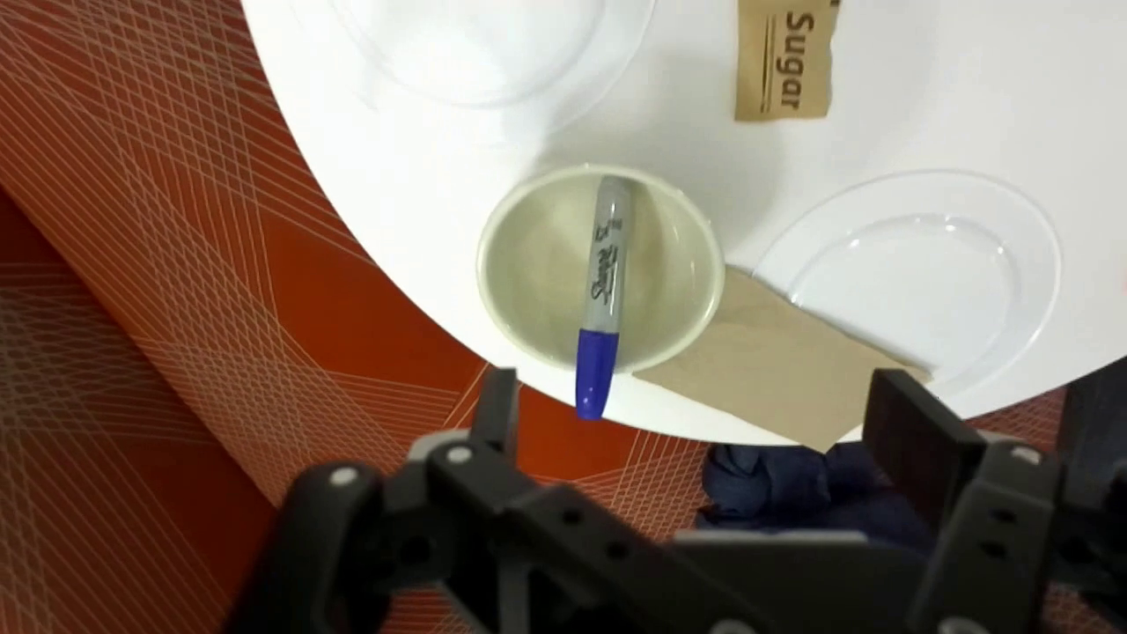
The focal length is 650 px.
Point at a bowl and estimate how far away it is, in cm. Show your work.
Pixel: (534, 249)
Edge pixels: (477, 259), (724, 276)
Apparent span = √((724 − 477)² + (276 − 259)²) = 248 px
True span ≈ 12.9 cm
Depth = focal length × true span / apparent span = 650 × 12.9 / 248 = 33.8 cm
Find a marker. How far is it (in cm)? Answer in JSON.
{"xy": [596, 353], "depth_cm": 35.7}
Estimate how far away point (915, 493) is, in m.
0.137
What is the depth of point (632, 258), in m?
0.390
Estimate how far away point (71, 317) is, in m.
0.733
